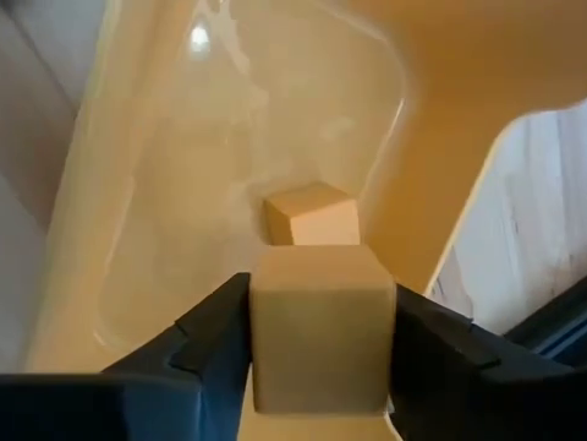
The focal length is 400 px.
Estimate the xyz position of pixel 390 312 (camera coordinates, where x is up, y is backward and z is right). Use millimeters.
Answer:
(-19, -83, 20)

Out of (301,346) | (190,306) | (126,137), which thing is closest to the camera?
(301,346)

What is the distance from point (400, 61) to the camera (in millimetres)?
179

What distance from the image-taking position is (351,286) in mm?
81

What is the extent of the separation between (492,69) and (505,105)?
1.5 centimetres

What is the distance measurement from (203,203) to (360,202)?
0.248ft

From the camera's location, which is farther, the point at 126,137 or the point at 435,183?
the point at 435,183

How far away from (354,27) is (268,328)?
0.450 feet

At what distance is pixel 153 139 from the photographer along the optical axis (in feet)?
0.50

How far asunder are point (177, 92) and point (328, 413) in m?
0.12

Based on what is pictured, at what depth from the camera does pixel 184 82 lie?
150mm

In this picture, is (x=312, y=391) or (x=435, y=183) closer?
(x=312, y=391)

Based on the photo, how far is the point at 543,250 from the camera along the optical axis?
26.4cm

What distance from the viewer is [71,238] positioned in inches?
5.97

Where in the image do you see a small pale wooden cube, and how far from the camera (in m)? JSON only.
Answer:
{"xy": [318, 328], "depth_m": 0.082}

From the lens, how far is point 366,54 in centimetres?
17.3

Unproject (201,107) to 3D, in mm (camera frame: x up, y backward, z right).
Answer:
(45, -154, -37)

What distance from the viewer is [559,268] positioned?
0.906 feet
